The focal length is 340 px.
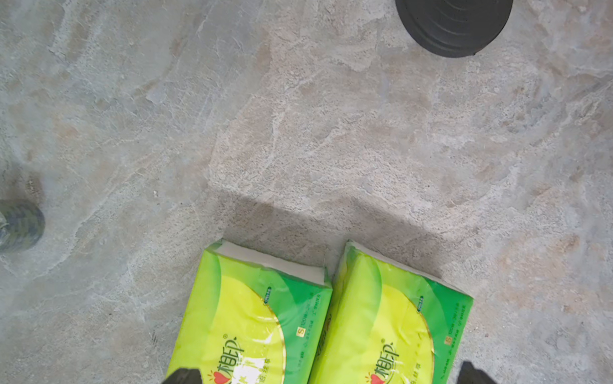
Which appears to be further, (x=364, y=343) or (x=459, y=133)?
(x=459, y=133)

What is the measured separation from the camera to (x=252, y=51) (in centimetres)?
29.8

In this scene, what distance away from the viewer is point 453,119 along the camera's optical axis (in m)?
0.304

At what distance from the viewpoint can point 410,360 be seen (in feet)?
0.769

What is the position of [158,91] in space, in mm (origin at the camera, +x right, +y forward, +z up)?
(-124, 294, 79)

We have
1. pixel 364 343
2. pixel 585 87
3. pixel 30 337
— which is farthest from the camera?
pixel 585 87

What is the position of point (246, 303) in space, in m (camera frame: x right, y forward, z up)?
(-0.039, 0.229, -0.070)

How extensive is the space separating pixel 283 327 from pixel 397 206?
14.2 centimetres

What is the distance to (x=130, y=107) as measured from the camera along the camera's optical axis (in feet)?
0.962

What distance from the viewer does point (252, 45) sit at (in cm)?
29.8

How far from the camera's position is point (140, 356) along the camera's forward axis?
29.0 cm

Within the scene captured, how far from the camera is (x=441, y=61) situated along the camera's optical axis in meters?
0.305

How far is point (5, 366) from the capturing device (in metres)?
0.286

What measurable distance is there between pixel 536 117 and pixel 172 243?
1.159 ft

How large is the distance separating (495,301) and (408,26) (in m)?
0.254

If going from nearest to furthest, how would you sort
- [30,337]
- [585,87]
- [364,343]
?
[364,343], [30,337], [585,87]

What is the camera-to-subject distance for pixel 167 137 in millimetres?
294

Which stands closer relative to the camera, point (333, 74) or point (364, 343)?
point (364, 343)

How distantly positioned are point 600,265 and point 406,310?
0.232 metres

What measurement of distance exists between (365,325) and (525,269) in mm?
185

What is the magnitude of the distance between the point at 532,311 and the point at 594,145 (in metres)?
0.166

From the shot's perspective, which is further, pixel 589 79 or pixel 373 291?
pixel 589 79

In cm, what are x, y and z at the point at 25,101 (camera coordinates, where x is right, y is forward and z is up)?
(-22.6, 29.0, 6.9)
